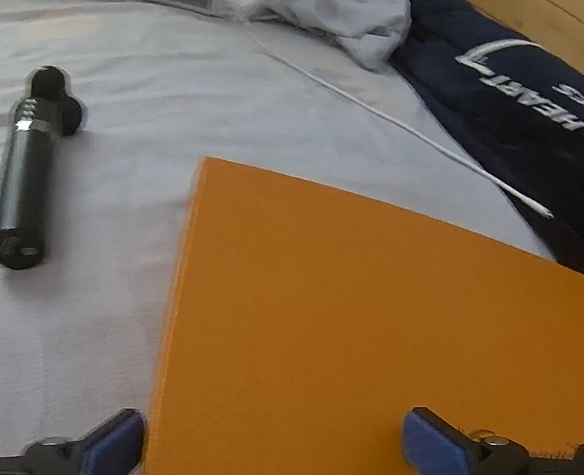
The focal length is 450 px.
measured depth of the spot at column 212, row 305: 14.7 cm
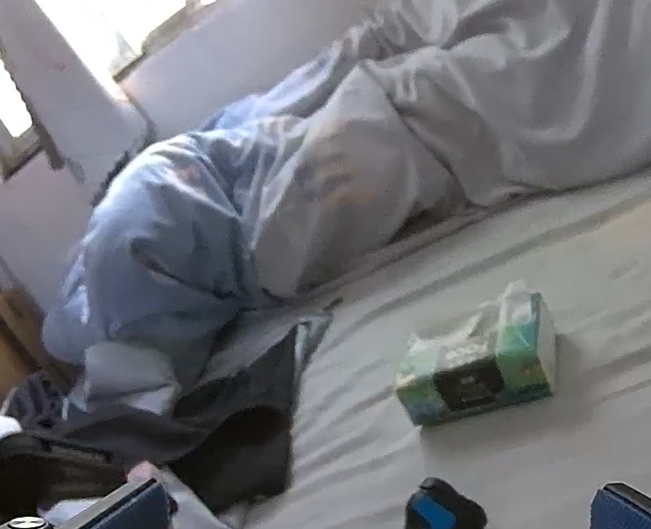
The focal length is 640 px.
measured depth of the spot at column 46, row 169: 150.1 cm
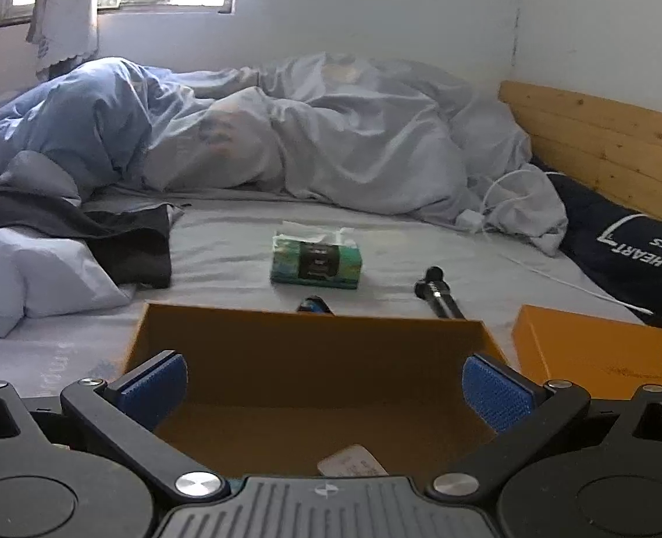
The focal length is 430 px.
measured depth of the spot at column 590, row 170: 112.0 cm
